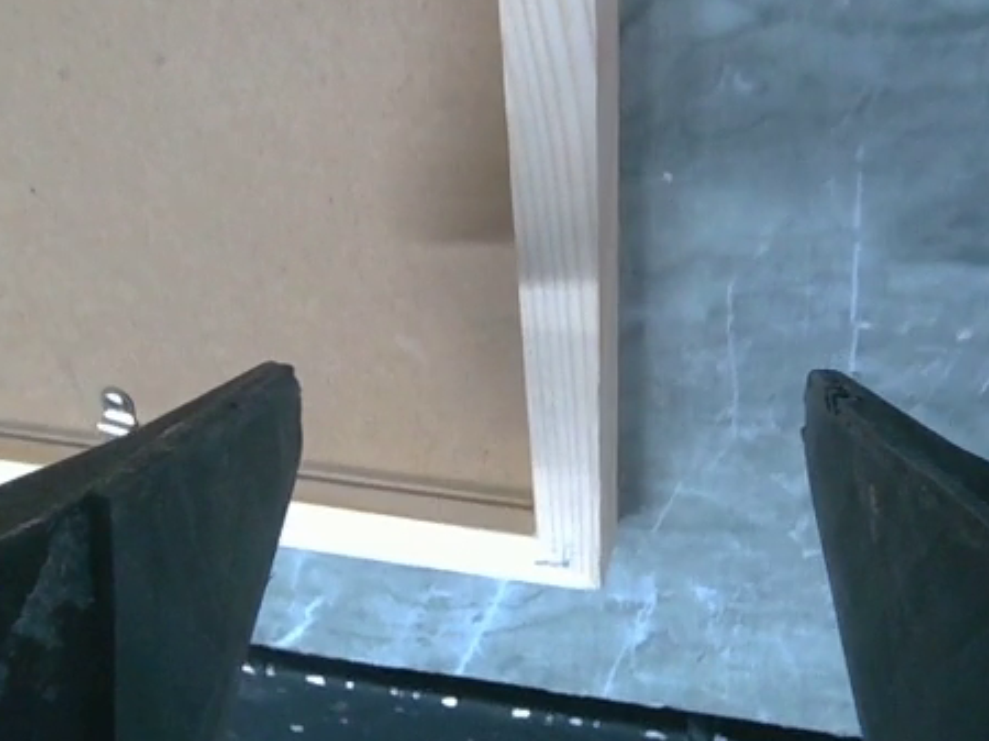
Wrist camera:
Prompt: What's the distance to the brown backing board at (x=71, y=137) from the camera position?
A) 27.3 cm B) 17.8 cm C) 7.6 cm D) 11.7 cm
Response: B

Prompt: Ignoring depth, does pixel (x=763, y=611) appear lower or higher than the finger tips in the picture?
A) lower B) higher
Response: A

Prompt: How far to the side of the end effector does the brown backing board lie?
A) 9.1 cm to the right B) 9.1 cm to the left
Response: B

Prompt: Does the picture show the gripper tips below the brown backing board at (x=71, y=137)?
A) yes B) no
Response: A

